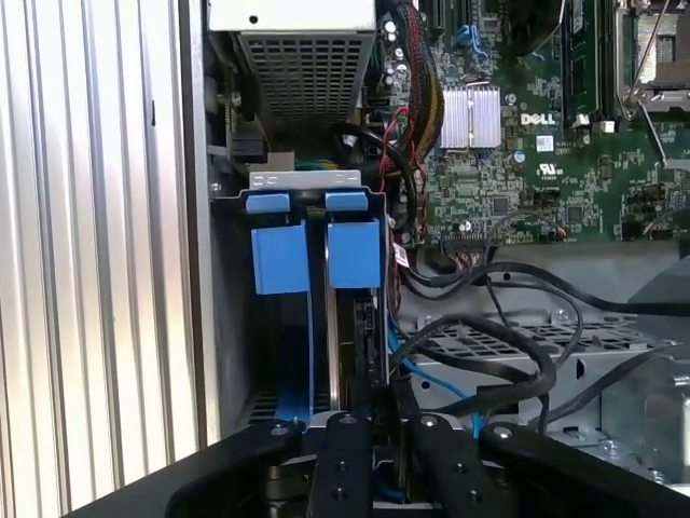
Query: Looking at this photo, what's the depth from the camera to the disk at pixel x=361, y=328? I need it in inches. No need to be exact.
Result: about 7 in
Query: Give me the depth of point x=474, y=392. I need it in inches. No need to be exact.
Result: about 9 in
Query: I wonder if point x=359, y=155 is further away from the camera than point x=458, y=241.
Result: no
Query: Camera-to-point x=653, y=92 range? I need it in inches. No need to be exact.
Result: about 13 in
